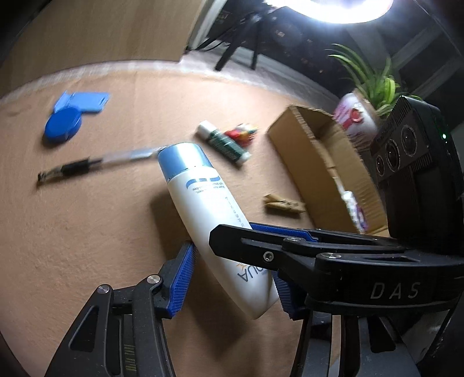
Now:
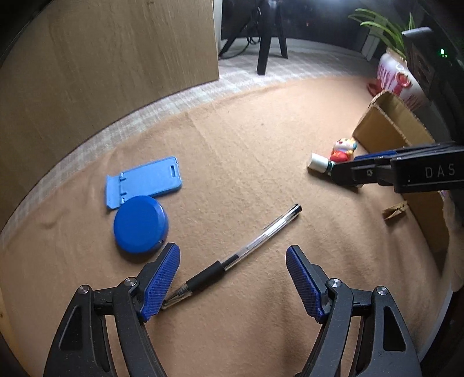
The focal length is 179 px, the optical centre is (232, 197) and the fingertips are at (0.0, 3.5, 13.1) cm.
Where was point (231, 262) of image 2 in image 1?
[94, 163]
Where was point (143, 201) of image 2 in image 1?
[73, 109]
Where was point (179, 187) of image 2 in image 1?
[99, 111]
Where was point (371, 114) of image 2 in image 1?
[286, 115]
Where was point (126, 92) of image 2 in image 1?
[110, 46]
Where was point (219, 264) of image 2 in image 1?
[88, 158]
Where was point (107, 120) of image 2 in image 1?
[88, 60]
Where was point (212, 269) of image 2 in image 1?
[81, 160]
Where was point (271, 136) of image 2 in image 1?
[183, 105]
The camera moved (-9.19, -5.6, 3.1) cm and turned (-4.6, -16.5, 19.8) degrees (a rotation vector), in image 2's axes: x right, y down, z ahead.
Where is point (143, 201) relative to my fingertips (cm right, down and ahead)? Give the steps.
Same point in image 1: (73, 109)
Lens distortion: too large to triangulate
Estimated depth: about 13.9 cm
Right of the camera: about -7.6 cm
Down from the camera: about 0.4 cm
From the fingertips = (right, down, depth) - fingertips = (-7.6, 0.4, 13.9) - (0.0, 3.5, 13.1) = (-7.6, -3.1, 0.8) cm
Between the fingers? no
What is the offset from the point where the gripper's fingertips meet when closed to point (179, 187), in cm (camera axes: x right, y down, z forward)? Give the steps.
Same point in image 1: (99, 111)
Lens distortion: too large to triangulate
Estimated depth: about 15.8 cm
Right of the camera: about -4.9 cm
Down from the camera: about -0.9 cm
From the fingertips = (right, down, depth) - fingertips = (-4.9, -0.9, 15.8) - (0.0, 3.5, 13.1) = (-4.9, -4.4, 2.7) cm
Between the fingers? no
